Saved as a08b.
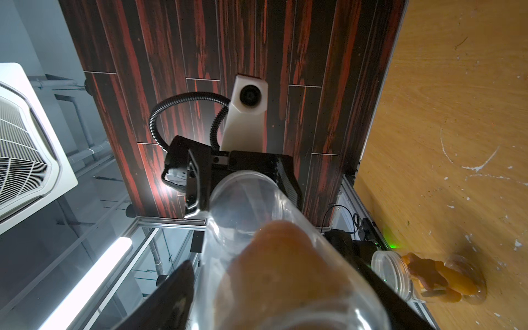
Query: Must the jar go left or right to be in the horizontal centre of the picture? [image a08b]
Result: left
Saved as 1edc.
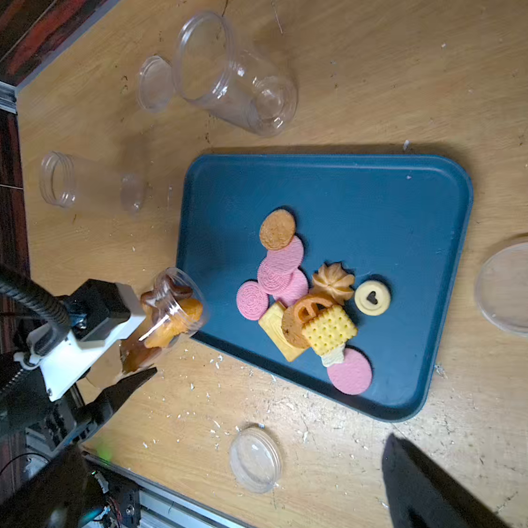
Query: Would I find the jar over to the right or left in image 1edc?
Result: left
